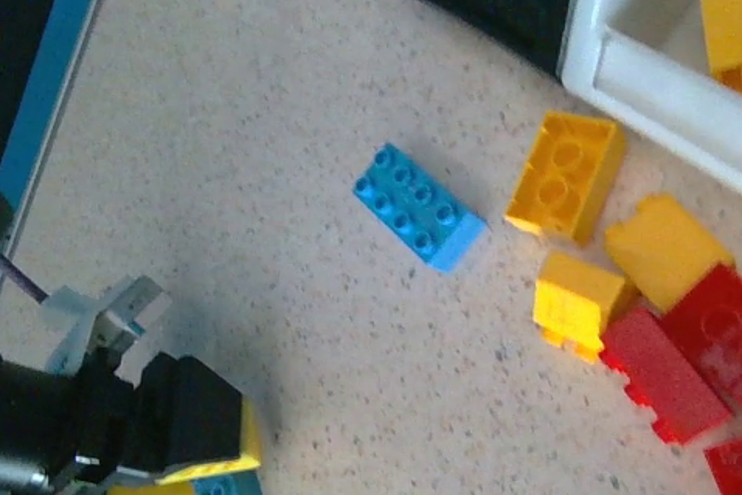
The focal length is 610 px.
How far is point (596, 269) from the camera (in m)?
0.226
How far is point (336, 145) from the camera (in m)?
0.344
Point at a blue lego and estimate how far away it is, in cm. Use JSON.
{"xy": [419, 207], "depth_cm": 28.5}
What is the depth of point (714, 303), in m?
0.210
